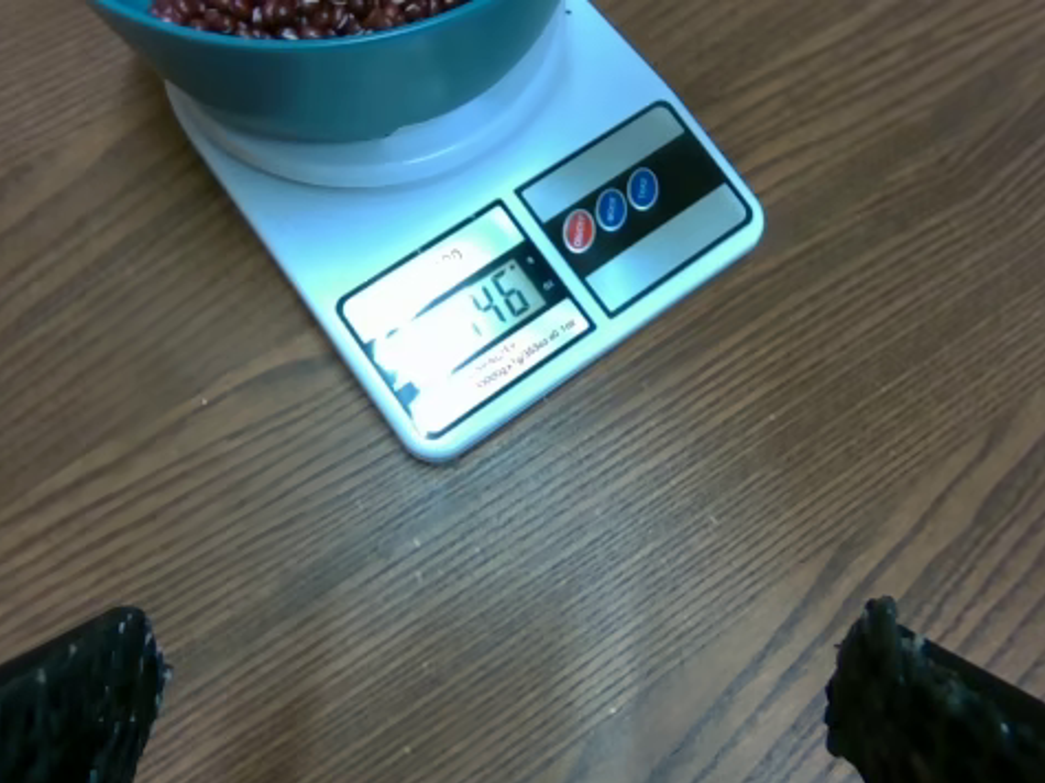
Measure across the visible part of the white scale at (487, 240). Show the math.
Actual span ~ 15.2 cm
Edges: (295, 287), (633, 48)
Span in pixels = sqrt((633 - 295)**2 + (287 - 48)**2) = 414 px
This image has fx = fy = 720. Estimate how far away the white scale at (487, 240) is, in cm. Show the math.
Distance from the camera = focal length * actual span / span in pixels = 720 * 15.2 / 414 = 26.4 cm
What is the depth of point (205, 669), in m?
0.219
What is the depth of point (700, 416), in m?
0.248
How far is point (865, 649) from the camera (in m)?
0.093
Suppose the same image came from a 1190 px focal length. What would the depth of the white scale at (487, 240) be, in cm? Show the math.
Distance from the camera = focal length * actual span / span in pixels = 1190 * 15.2 / 414 = 43.7 cm
